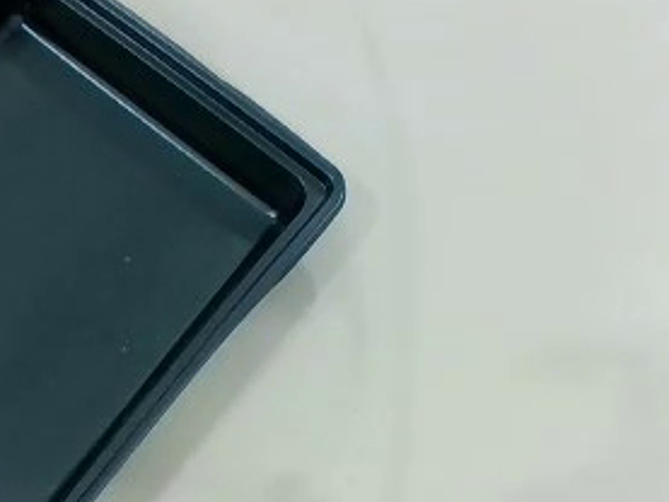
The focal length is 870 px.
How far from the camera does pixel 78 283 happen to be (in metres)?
0.261

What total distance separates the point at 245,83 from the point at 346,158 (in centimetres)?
4.3

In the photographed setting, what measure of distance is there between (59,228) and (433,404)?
5.26 inches

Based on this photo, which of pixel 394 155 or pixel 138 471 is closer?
pixel 138 471

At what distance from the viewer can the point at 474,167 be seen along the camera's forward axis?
305 millimetres

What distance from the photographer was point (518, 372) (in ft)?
0.947

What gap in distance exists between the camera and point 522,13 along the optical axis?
32.7 centimetres

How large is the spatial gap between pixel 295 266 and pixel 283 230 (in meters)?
0.022

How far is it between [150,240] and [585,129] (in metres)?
0.167

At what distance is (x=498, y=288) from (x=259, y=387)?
90mm

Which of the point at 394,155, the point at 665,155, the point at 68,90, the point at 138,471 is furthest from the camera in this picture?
the point at 665,155

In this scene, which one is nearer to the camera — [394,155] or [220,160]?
[220,160]

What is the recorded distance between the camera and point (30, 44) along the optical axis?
27.7cm

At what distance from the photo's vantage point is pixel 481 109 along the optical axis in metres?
0.312

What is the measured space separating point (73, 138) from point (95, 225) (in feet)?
0.101

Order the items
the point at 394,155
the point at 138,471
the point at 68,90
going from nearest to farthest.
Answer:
the point at 138,471 < the point at 68,90 < the point at 394,155

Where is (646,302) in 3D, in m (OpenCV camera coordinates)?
(0.116, 0.017, 0.307)

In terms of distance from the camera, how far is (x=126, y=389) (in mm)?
256

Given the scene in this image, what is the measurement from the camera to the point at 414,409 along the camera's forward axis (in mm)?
277

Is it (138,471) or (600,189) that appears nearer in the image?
(138,471)

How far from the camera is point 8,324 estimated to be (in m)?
0.253

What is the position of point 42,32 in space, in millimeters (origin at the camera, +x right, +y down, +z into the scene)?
(-97, -75, 275)

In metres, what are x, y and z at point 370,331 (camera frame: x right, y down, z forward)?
(0.012, 0.026, 0.281)
